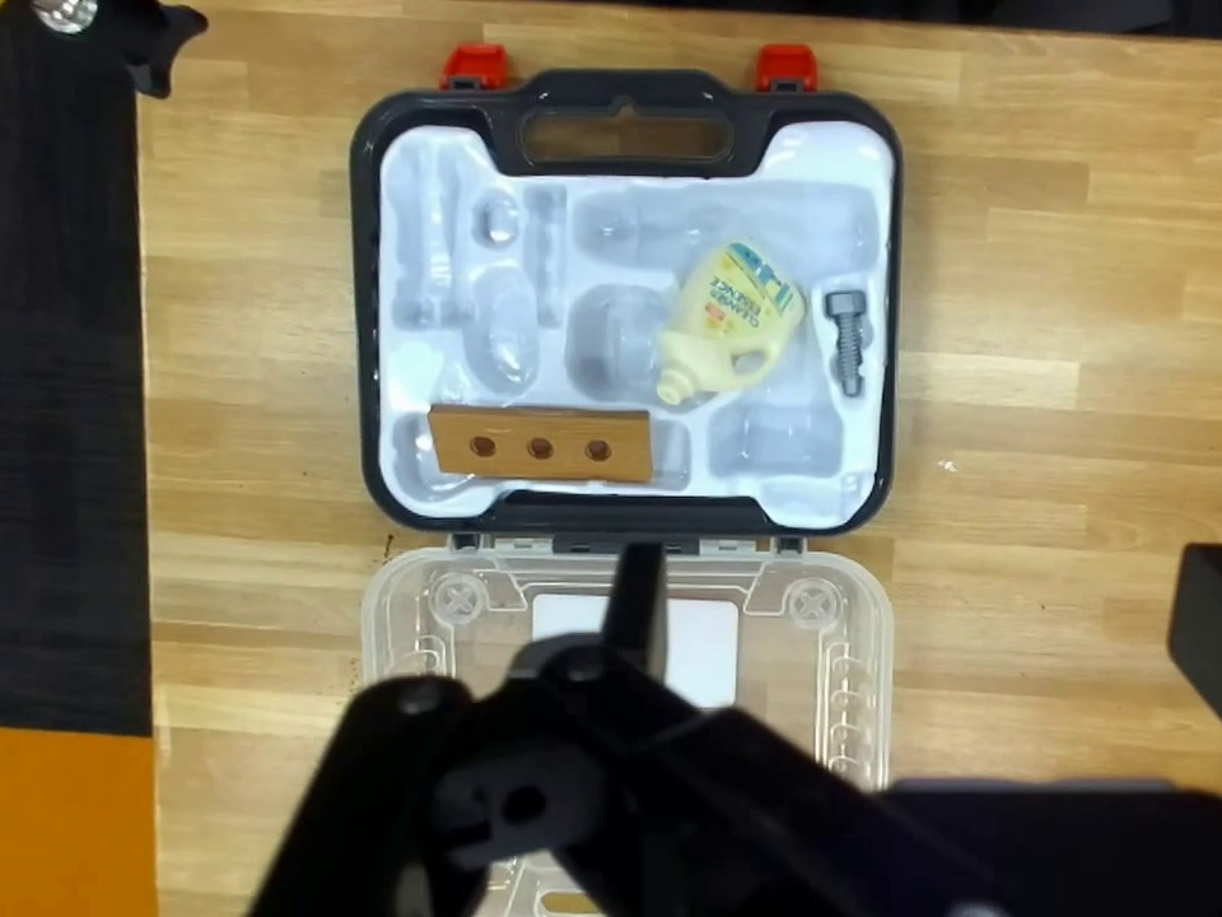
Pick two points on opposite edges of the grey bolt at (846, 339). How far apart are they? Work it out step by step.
Real size ≈ 5.4 cm
Edges: (846, 291), (846, 395)
Size in the image = 395 − 291 = 104 px
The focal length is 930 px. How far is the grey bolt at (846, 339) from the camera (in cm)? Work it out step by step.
Distance from the camera = focal length × real size / size in the image = 930 × 5.4 / 104 = 48.3 cm
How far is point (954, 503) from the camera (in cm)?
55.1
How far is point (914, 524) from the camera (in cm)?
55.3
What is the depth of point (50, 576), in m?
1.325
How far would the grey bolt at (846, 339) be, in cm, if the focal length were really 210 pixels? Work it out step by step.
Distance from the camera = focal length × real size / size in the image = 210 × 5.4 / 104 = 10.9 cm
